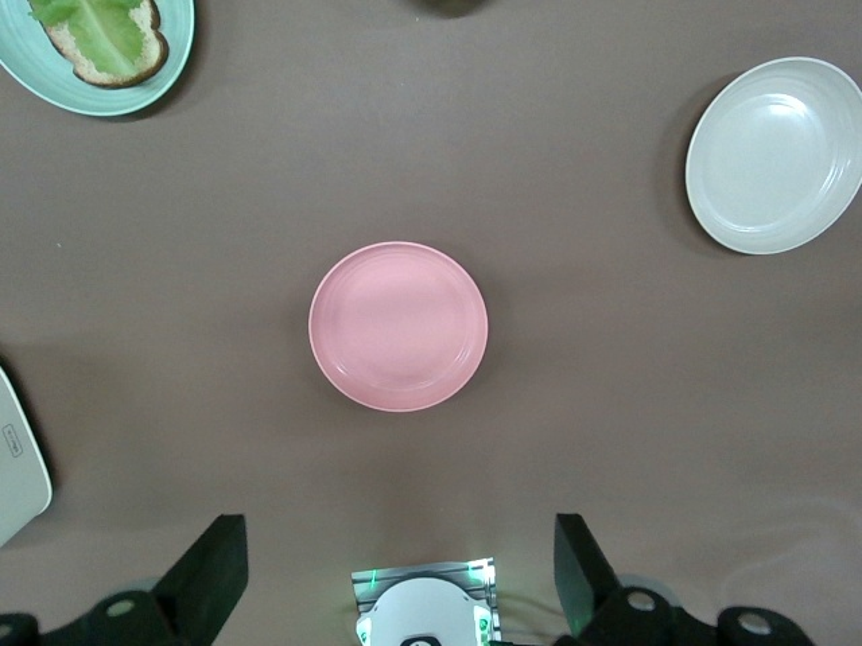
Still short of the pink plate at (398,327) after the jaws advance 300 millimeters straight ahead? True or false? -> true
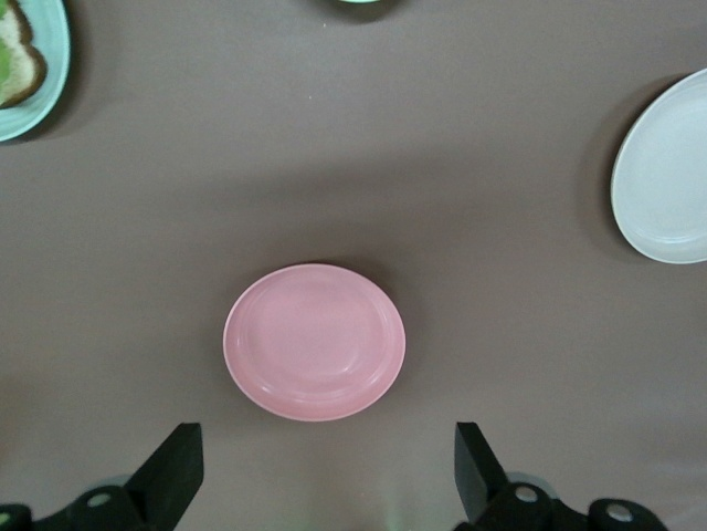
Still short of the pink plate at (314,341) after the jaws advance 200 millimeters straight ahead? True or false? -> true
